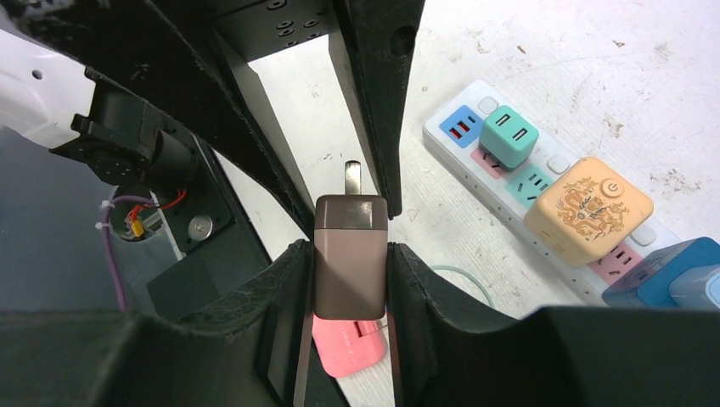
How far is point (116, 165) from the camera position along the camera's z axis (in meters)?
0.325

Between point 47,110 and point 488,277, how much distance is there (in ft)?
1.239

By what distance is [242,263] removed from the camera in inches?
15.32

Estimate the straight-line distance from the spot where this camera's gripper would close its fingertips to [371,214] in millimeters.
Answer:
24

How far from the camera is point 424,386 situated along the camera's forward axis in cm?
8.3

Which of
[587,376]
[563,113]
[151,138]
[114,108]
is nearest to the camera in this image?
[587,376]

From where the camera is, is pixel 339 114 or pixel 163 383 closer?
pixel 163 383

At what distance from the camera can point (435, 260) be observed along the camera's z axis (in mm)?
348

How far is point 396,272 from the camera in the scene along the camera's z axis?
12.1 cm

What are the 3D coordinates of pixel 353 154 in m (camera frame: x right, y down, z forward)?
(-0.004, -0.052, 0.400)

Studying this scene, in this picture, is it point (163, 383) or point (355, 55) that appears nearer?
point (163, 383)

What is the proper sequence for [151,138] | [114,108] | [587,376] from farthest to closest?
[151,138], [114,108], [587,376]

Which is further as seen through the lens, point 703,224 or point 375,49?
point 703,224

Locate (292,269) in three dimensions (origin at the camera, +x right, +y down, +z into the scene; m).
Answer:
(-0.019, 0.020, 0.110)

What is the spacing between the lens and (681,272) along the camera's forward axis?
226 millimetres

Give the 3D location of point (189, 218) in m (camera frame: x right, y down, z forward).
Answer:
(-0.188, 0.017, 0.411)

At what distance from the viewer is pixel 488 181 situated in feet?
1.077

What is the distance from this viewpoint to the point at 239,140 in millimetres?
104

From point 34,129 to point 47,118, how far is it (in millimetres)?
19

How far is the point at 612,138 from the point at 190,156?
43.6cm

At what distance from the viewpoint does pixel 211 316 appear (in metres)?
0.072

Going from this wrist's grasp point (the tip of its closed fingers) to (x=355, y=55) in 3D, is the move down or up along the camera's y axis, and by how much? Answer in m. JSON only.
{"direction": "up", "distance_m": 0.057}

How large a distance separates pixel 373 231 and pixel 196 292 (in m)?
0.323

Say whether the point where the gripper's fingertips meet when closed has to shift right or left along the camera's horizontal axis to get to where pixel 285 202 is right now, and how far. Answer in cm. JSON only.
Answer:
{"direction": "left", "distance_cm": 2.2}

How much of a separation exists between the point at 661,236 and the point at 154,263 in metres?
0.485

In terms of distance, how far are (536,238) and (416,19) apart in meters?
0.269

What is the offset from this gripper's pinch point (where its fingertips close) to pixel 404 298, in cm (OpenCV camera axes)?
(1.7, 1.0, -4.2)
